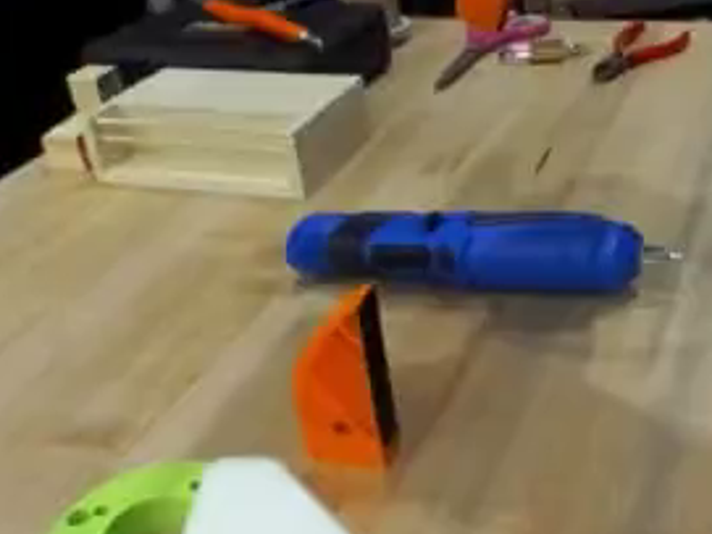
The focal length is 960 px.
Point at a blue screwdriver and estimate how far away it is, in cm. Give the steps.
Pixel: (468, 251)
Endpoints: (285, 252), (642, 252)
Size in the image = 642 - 285 = 357 px
True size ≈ 20.6 cm
Distance = focal length × true size / size in the image = 960 × 20.6 / 357 = 55.4 cm
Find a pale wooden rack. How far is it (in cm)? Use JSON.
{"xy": [219, 127], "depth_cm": 69.4}
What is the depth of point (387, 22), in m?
0.956
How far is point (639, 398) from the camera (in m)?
0.455
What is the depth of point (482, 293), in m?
0.547
